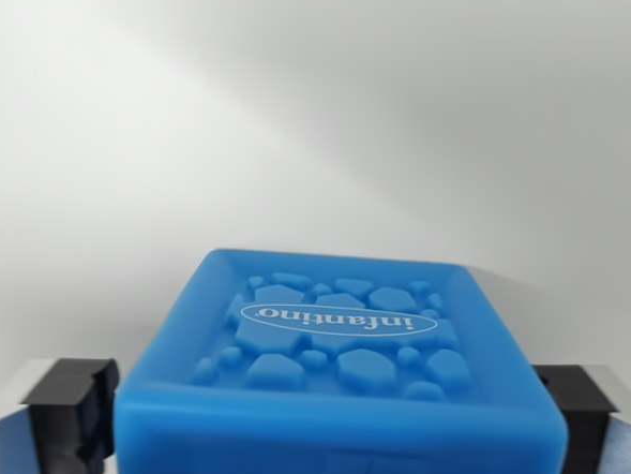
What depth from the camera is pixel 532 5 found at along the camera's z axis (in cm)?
9.8

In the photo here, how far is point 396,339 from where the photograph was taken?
82 mm

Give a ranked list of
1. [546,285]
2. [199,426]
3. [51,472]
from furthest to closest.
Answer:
[546,285] → [51,472] → [199,426]

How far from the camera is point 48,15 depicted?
0.102 meters

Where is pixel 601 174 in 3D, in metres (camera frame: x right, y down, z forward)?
(0.056, -0.012, 0.106)

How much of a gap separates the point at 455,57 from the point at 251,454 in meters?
0.077

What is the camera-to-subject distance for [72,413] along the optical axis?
0.086 meters

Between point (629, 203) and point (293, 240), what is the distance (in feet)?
0.223

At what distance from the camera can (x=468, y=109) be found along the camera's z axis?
104 millimetres

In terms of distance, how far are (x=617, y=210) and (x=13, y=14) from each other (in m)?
0.122

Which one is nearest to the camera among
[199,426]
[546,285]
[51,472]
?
[199,426]

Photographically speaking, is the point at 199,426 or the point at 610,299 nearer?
the point at 199,426

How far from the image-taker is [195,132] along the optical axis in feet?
0.351

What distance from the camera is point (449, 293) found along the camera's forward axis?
0.331ft

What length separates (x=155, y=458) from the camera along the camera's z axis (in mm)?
65

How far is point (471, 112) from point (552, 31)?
20 mm

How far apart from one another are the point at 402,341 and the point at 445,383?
1.1 cm

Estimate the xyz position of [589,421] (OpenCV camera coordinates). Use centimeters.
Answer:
(4.4, 3.0, 8.7)

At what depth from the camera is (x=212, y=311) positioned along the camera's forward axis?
0.088 m

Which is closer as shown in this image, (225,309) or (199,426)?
(199,426)

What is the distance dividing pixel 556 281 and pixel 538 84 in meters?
0.041

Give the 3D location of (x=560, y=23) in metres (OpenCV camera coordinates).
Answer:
(0.045, -0.039, 0.099)
